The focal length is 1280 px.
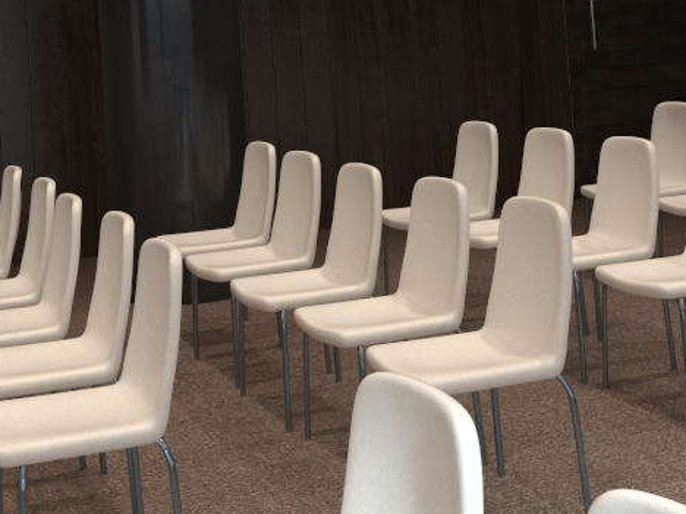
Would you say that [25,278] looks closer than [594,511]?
No

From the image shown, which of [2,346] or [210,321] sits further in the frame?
[210,321]

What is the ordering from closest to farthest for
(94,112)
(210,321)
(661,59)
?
(210,321), (94,112), (661,59)

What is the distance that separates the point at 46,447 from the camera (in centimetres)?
334

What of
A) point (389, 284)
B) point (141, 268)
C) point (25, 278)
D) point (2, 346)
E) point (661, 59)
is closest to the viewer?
point (141, 268)

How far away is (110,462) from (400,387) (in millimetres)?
2649

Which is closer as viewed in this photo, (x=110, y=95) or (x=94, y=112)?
(x=110, y=95)

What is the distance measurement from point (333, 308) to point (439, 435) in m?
2.56

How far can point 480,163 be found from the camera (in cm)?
674

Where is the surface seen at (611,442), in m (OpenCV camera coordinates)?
(0.89, 0.59, 4.68)

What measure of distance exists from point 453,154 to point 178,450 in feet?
17.0

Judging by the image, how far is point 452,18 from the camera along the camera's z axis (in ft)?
30.8

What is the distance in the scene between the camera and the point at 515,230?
4.17 meters

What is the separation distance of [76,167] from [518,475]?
476cm

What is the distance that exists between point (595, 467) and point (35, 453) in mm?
1933

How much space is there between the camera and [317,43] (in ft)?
29.5

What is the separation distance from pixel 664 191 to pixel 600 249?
1.55 metres

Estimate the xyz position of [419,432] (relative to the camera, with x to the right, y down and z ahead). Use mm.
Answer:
(118, 270, 2191)

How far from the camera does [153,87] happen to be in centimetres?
681

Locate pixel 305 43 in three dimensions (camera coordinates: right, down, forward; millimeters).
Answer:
(-247, -1471, 8947)

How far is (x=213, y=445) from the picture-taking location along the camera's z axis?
4.79m

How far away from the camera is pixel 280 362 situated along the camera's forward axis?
19.1 feet

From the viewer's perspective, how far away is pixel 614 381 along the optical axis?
17.6 feet
